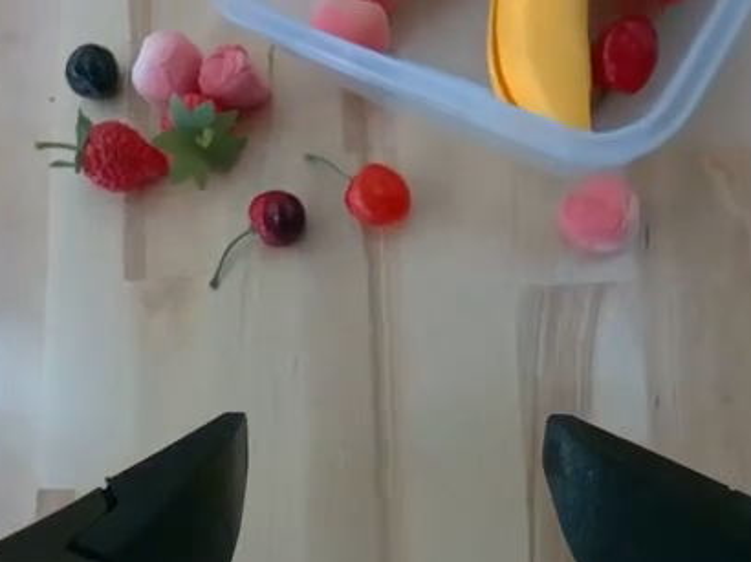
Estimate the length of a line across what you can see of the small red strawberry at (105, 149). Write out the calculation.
Real span ≈ 2.8 cm
Edge pixels: (92, 180), (118, 121)
Span in the image = √((118 − 92)² + (180 − 121)²) = 64 px
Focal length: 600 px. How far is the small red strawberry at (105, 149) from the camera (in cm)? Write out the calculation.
Depth = focal length × real span / span in the image = 600 × 2.8 / 64 = 26.2 cm
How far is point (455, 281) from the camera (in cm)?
23.5
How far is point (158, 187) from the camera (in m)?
0.28
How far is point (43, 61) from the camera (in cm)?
30.6
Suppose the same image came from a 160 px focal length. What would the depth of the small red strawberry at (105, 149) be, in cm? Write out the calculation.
Depth = focal length × real span / span in the image = 160 × 2.8 / 64 = 7.0 cm
